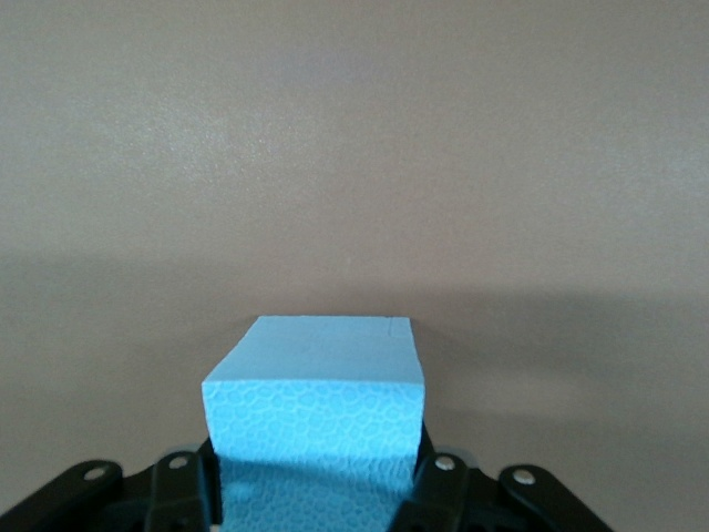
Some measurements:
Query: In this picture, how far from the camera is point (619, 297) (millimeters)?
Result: 165
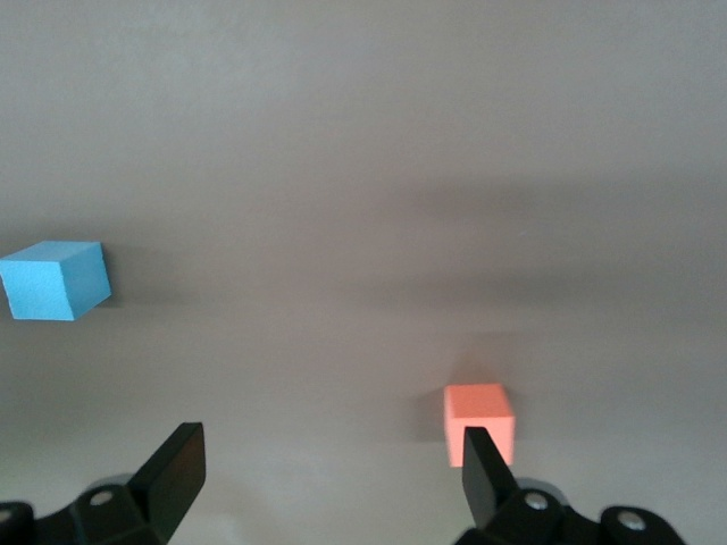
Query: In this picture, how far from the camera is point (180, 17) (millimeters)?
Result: 372
